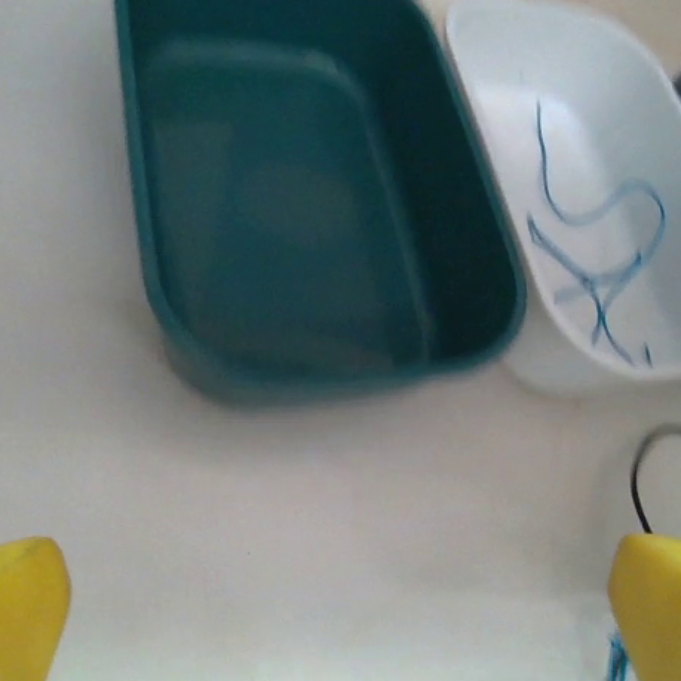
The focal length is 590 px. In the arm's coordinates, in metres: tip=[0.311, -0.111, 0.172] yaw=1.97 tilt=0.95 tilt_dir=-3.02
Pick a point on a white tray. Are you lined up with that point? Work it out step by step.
White tray: pixel (506, 68)
Going straight down, the gripper lands at: (198, 604)
Offset right in the image ≈ 0.171 m
Offset up in the image ≈ 0.331 m
Image right, in the arm's axes = (cos(yaw), sin(yaw)) = (cos(1.97), sin(1.97)) = (-0.389, 0.921)
Image up, in the arm's axes = (-sin(yaw), cos(yaw)) = (-0.921, -0.389)
Move = offset right * image right + offset up * image up = 0.171 * (-0.389, 0.921) + 0.331 * (-0.921, -0.389) = (-0.371, 0.029) m
Target = tip + move = (0.311, -0.111) + (-0.371, 0.029) = (-0.060, -0.082) m
Length of the move = sqrt((-0.371)^2 + 0.029^2) = 0.372 m
Lined up (within 0.02 m)? 0.372 >= 0.02, so no
